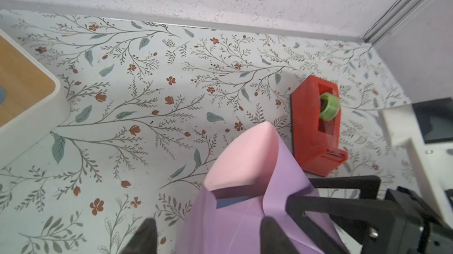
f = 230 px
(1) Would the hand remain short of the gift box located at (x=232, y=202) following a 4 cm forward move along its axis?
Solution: Yes.
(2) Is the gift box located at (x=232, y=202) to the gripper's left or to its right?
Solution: Right.
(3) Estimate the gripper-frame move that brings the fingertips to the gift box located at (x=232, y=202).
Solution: Right by 1.5 cm, then down by 7.2 cm, then forward by 7.3 cm.
